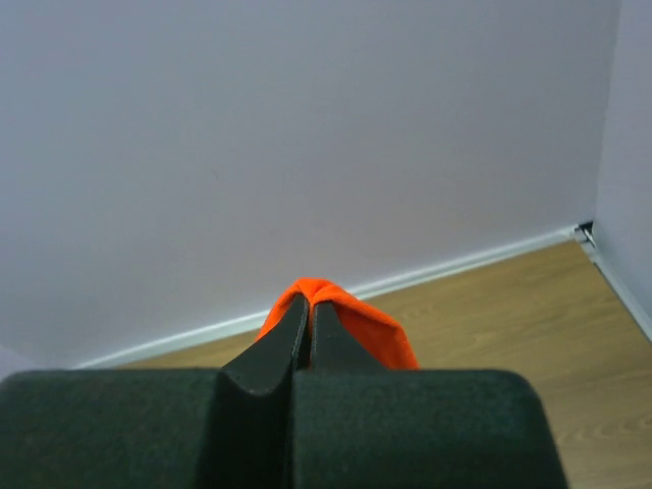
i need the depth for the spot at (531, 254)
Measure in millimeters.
678
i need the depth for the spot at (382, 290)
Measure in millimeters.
743
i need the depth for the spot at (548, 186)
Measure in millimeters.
627
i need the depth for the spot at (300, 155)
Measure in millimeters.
566
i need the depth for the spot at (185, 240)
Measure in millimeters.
671
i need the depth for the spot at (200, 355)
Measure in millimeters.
803
